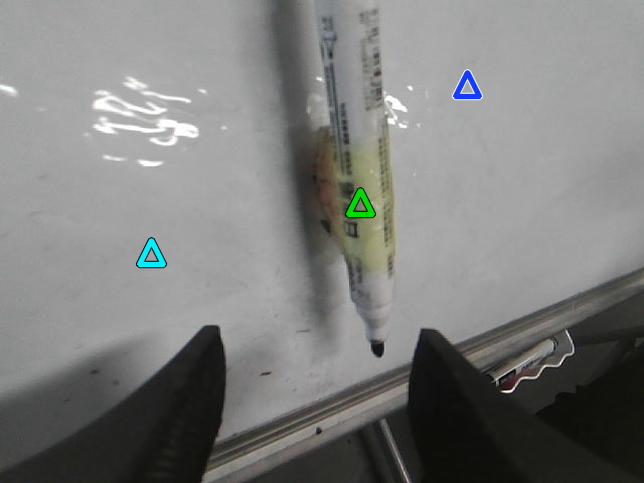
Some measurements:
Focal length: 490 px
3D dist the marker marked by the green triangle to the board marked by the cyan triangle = 61 mm
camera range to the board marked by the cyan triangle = 133 mm
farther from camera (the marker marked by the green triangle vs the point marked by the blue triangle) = the point marked by the blue triangle
